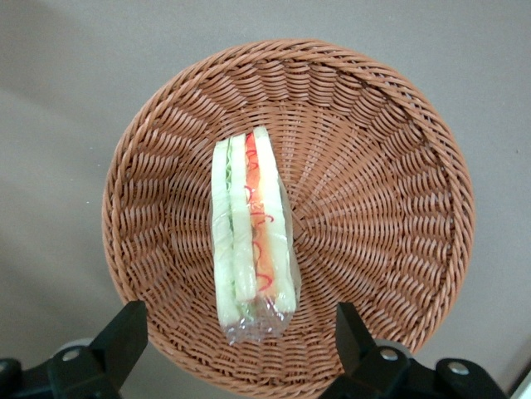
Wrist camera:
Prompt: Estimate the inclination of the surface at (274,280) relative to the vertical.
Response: 55°

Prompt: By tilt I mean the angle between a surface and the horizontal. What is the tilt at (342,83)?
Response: 63°

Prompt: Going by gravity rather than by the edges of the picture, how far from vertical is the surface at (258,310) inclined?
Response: 88°

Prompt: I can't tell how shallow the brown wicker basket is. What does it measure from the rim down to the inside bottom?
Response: 4.6 cm

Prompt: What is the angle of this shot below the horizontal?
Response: 80°

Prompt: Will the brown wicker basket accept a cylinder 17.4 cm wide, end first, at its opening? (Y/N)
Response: Y

